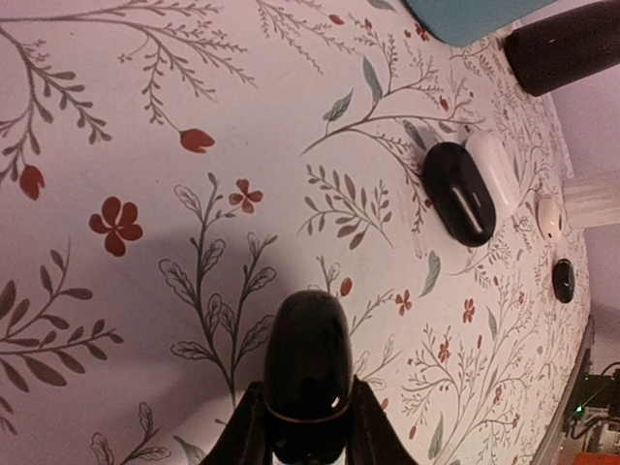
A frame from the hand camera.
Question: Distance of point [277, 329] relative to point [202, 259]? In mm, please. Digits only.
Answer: 38

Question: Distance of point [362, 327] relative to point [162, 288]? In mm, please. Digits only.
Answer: 85

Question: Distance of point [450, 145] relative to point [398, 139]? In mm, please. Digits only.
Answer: 30

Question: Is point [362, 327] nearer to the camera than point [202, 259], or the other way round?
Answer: point [202, 259]

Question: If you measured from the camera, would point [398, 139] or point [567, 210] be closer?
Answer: point [398, 139]

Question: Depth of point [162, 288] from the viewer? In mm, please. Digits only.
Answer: 95

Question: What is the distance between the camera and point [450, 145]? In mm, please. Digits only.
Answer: 167

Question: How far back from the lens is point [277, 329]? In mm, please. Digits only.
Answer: 82

